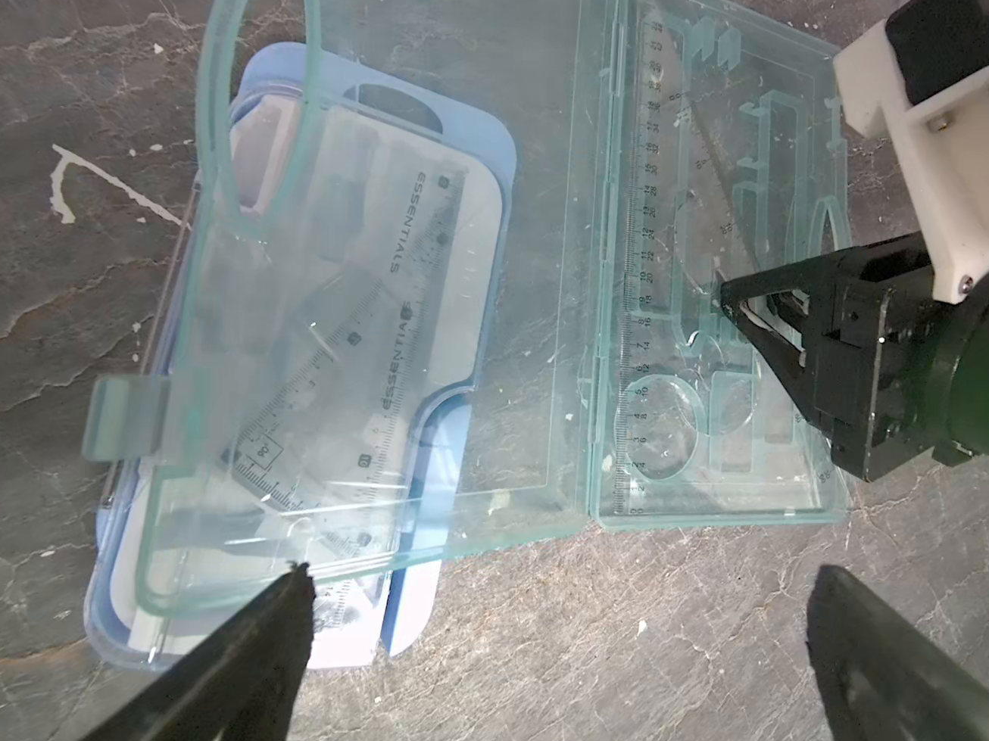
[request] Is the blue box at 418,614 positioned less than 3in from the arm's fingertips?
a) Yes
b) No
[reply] b
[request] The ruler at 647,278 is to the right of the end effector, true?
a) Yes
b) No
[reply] a
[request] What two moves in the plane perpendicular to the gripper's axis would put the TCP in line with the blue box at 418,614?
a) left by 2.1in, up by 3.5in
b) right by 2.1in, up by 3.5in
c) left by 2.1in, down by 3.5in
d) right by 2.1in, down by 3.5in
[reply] c
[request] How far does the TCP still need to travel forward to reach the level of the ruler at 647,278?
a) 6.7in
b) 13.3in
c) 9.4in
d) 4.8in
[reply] a
